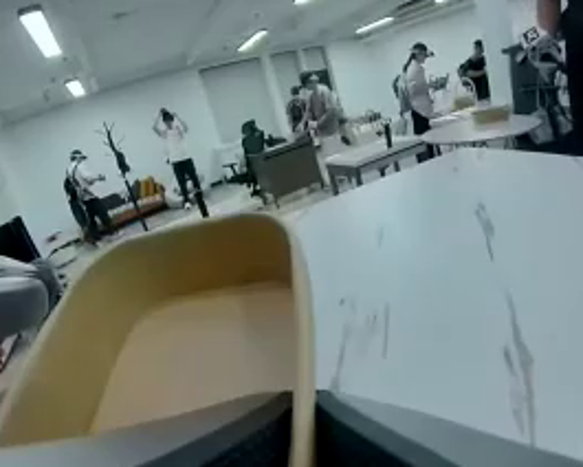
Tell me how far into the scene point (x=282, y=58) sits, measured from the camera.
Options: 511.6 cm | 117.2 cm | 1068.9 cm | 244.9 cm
511.6 cm
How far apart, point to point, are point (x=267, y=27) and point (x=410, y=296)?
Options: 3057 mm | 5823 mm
5823 mm
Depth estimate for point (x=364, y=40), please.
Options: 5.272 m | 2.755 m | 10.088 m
5.272 m
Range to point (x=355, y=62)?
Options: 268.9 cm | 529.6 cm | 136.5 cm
529.6 cm
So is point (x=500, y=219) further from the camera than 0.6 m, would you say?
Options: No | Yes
No
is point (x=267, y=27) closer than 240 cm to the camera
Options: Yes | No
No
